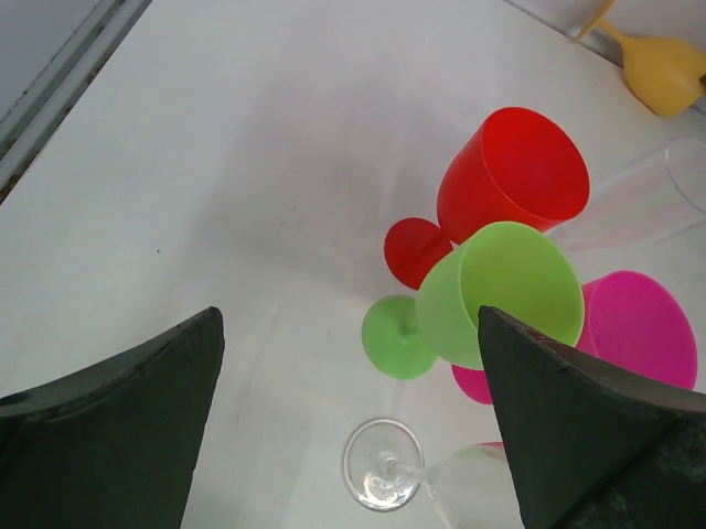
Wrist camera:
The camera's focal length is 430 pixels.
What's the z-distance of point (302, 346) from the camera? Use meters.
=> 0.357 m
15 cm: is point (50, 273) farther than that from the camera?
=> yes
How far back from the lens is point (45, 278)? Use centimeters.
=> 31.6 cm
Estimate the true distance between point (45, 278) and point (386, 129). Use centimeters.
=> 33.5 cm
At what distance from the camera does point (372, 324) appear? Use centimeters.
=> 38.0 cm
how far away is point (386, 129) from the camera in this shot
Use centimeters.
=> 45.5 cm
